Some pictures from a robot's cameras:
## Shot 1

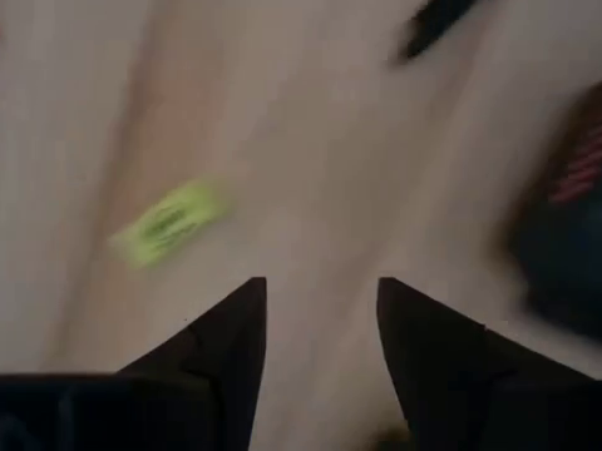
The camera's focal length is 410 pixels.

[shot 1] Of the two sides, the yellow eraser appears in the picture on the left.
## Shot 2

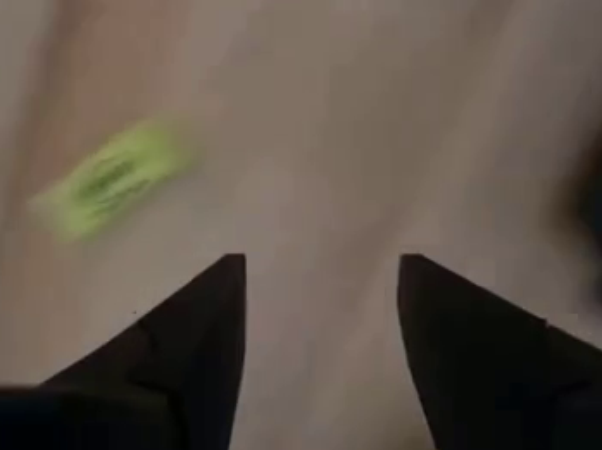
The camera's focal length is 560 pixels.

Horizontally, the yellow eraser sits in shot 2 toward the left.
